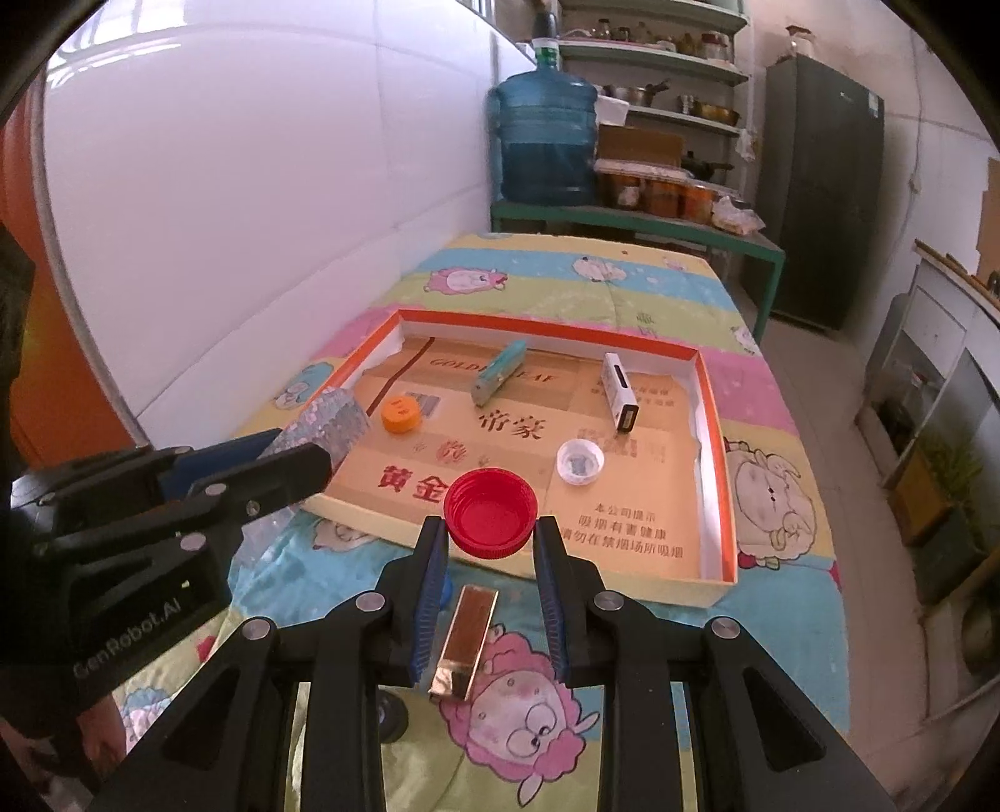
How wide does the hand have to open to take the red bottle cap? In metres, please. 0.030
In this picture, how far from the camera is the gold bar-shaped box? In metres, please. 0.162
Judging from the image, how far is the gold bar-shaped box at column 466, row 644 from the red bottle cap at column 492, row 513? In metres, please. 0.082
What's the camera depth reading for the red bottle cap? In metres, please. 0.128
